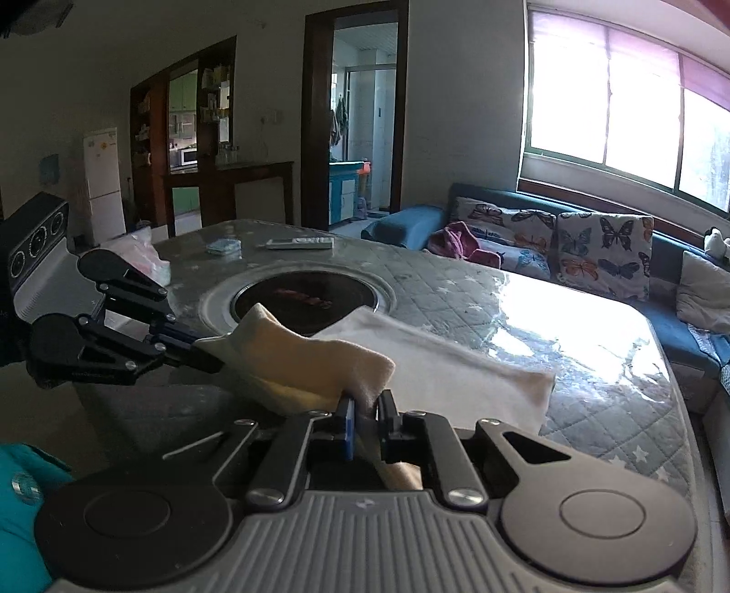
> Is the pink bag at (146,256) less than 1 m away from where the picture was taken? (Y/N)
Y.
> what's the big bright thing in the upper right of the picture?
window
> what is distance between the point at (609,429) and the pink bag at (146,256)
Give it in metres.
0.753
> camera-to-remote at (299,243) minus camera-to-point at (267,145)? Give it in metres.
-1.776
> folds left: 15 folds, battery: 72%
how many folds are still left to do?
there are 15 folds left.
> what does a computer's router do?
passes data between networks
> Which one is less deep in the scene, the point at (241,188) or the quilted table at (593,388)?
quilted table at (593,388)
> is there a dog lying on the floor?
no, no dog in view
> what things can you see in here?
table, cream cloth, blue sofa, butterfly cushions, window, doorway, grippers
